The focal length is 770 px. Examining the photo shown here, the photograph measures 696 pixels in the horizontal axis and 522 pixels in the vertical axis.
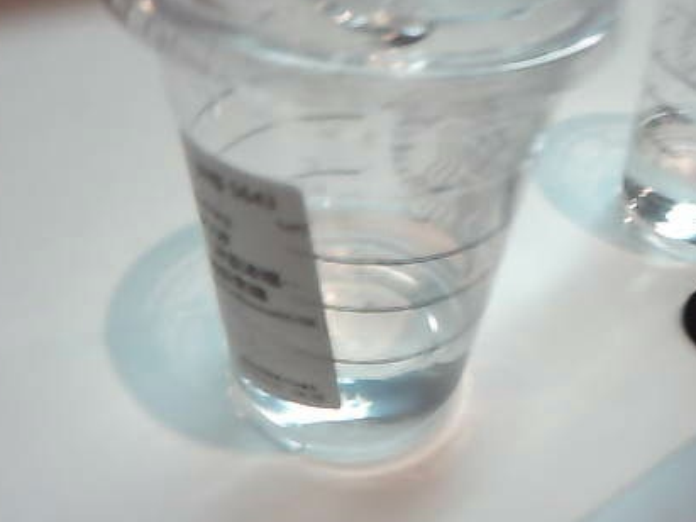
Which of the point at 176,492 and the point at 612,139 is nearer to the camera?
the point at 176,492

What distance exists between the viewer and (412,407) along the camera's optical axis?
8.35 inches

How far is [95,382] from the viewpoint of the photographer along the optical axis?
0.729 ft

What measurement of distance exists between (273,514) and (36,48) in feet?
0.872

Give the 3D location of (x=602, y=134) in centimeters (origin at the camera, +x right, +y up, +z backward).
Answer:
(11.5, 5.8, -34.1)

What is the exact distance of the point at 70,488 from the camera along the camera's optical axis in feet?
0.645

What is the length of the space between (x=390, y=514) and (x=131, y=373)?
0.084 metres

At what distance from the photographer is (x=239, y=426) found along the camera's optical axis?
21.3 cm

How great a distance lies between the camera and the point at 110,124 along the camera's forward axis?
32.3cm

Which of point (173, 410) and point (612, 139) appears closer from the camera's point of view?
point (173, 410)

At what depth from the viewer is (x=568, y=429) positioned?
21.6 cm

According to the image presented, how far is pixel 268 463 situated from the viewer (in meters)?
0.204

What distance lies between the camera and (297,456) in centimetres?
20.6

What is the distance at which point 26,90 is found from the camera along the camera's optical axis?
33.9 centimetres

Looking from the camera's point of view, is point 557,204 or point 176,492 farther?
point 557,204

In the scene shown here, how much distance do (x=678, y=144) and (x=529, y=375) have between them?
0.101m

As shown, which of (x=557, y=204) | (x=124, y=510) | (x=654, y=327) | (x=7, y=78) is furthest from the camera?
(x=7, y=78)

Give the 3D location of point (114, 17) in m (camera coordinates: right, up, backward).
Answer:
(-0.104, 0.109, -0.360)

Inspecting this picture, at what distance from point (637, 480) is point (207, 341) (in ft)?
0.427

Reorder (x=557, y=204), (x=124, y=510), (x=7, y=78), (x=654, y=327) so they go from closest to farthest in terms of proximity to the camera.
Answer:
(x=124, y=510)
(x=654, y=327)
(x=557, y=204)
(x=7, y=78)

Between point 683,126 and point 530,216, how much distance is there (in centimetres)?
6.4

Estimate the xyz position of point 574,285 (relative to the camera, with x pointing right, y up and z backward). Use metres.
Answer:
(0.079, -0.009, -0.263)

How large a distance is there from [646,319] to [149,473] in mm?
162
